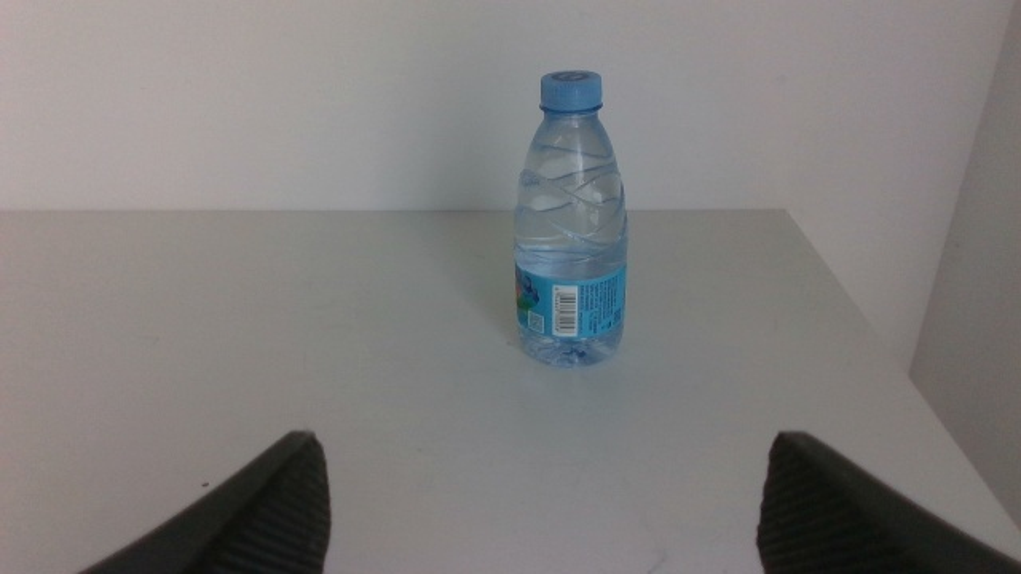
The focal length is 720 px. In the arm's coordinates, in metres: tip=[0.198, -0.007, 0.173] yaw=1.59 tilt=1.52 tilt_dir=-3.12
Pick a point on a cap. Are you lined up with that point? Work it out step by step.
Cap: pixel (571, 88)
Going straight down, the gripper lands: below the picture
Error right in the picture ~ 0.023 m
Error up in the picture ~ 0.263 m
Picture right, in the arm's axes = (cos(yaw), sin(yaw)) = (cos(1.59), sin(1.59)) = (-0.019, 1.000)
Picture up, in the arm's axes = (-sin(yaw), cos(yaw)) = (-1.000, -0.019)
Move = error right * picture right + error up * picture up = 0.023 * (-0.019, 1.000) + 0.263 * (-1.000, -0.019) = (-0.263, 0.018) m
New position = tip + move = (0.198, -0.007) + (-0.263, 0.018) = (-0.065, 0.011) m
Distance to move = sqrt((-0.263)**2 + 0.018**2) = 0.264 m
Lined up (within 0.02 m)? 0.264 >= 0.02, so no
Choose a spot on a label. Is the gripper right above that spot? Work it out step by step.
Label: pixel (570, 298)
Going straight down, the gripper lands: below the picture
Error right in the picture ~ 0.021 m
Error up in the picture ~ 0.256 m
Picture right, in the arm's axes = (cos(yaw), sin(yaw)) = (cos(1.59), sin(1.59)) = (-0.019, 1.000)
Picture up, in the arm's axes = (-sin(yaw), cos(yaw)) = (-1.000, -0.019)
Move = error right * picture right + error up * picture up = 0.021 * (-0.019, 1.000) + 0.256 * (-1.000, -0.019) = (-0.256, 0.016) m
New position = tip + move = (0.198, -0.007) + (-0.256, 0.016) = (-0.058, 0.009) m
Distance to move = sqrt((-0.256)**2 + 0.016**2) = 0.256 m
Lined up (within 0.02 m)? 0.256 >= 0.02, so no
